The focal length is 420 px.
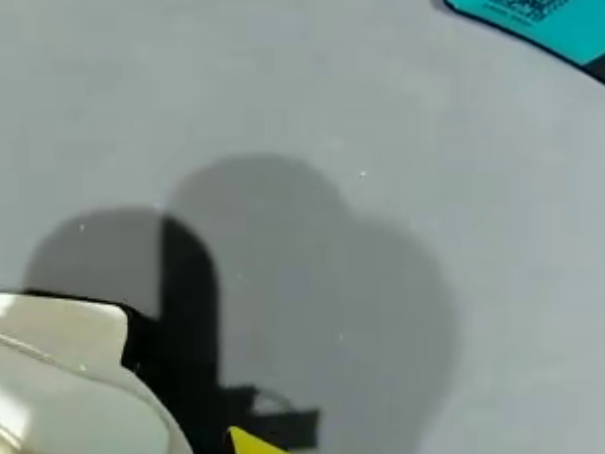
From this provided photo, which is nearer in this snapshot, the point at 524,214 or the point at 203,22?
the point at 203,22

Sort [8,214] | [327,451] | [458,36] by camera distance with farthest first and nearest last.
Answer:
1. [458,36]
2. [327,451]
3. [8,214]

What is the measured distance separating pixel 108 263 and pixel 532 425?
0.222 meters

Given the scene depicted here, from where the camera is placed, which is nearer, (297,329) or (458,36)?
(297,329)

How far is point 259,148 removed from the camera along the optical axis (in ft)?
0.523

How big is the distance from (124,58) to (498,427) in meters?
0.237

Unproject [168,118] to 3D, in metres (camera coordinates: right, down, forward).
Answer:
(-0.049, -0.042, 0.151)

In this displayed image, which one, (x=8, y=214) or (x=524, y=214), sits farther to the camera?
(x=524, y=214)

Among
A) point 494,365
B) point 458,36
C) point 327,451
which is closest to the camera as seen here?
point 327,451

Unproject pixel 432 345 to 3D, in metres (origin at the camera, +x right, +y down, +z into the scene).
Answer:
(0.058, 0.048, 0.171)

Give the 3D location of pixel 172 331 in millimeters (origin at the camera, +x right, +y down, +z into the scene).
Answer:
(-45, 37, 140)

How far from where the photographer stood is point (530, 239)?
0.198m

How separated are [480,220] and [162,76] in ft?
0.497

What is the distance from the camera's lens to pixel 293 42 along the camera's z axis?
0.564 ft

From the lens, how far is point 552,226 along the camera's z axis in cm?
20.5

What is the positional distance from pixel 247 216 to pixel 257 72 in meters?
0.060

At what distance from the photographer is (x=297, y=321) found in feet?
0.505

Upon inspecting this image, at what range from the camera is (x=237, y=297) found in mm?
148

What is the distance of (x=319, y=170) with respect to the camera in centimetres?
16.5

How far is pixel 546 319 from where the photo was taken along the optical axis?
0.641 ft

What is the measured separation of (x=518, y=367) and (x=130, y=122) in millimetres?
208

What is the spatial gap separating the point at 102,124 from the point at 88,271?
0.056m

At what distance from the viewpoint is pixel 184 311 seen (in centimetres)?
14.2
